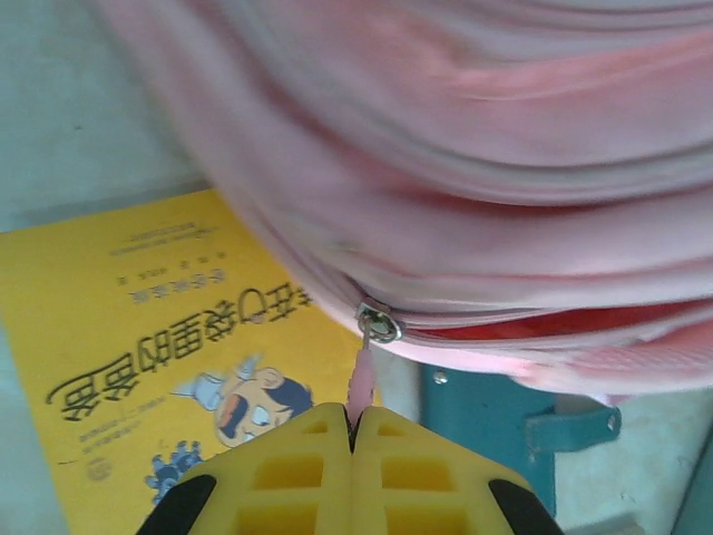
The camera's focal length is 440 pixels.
The camera sees point (75, 37) at a depth of 8.0 inches.
The camera sees point (119, 133) at a depth of 8.1 inches.
The camera sees point (124, 378) at a depth of 7.3 inches.
